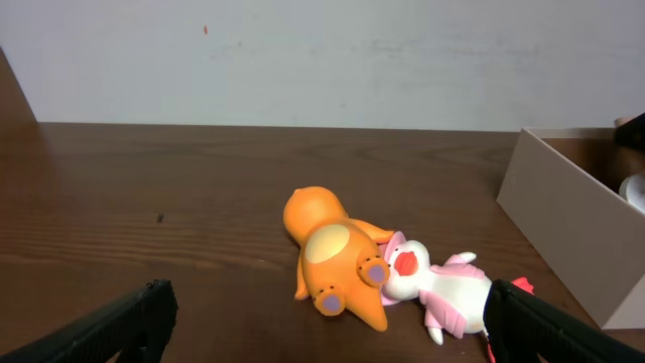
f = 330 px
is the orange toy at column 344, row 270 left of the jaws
no

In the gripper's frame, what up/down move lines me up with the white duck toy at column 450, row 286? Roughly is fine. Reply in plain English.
Go 5 inches down.

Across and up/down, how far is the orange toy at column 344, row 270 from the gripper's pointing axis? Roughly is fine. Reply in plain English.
Move 1 inch right and 4 inches down.

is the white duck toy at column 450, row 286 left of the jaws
no

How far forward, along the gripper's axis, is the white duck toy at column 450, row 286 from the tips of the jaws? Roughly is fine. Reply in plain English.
About 5 inches along the axis.

